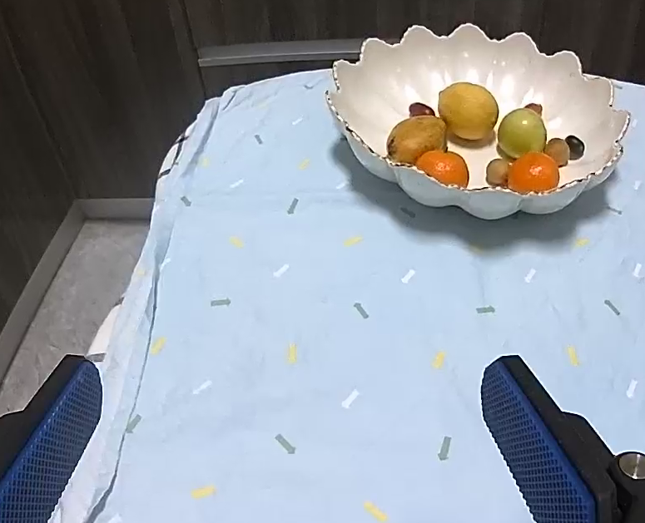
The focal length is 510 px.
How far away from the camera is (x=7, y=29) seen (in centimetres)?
77.4

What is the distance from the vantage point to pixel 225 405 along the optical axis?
12.47 inches

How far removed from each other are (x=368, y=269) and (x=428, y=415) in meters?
0.13

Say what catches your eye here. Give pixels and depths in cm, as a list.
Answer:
- light blue tablecloth (381,346): 34.4 cm
- green fruit (523,134): 43.3 cm
- brownish pear (416,138): 42.8 cm
- white scalloped bowl (589,88): 45.2 cm
- yellow lemon (468,111): 44.5 cm

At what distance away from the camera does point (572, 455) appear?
0.250ft

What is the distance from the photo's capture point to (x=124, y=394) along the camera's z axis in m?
0.32

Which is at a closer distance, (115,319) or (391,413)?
(391,413)

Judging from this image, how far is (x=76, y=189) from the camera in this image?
1.09 meters

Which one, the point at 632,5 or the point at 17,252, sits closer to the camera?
the point at 632,5

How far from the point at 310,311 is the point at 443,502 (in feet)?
0.54

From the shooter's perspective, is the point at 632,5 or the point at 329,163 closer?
the point at 329,163

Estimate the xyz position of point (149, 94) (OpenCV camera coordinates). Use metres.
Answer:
(-0.324, -0.311, 0.884)

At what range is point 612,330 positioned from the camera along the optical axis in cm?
33.0

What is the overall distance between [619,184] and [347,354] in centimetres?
31.5

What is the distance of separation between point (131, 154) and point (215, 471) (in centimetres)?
85.9

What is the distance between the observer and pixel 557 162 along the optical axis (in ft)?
1.44

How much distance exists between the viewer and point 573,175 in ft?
1.40

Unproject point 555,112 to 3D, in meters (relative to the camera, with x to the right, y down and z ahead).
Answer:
(0.250, -0.153, 0.488)
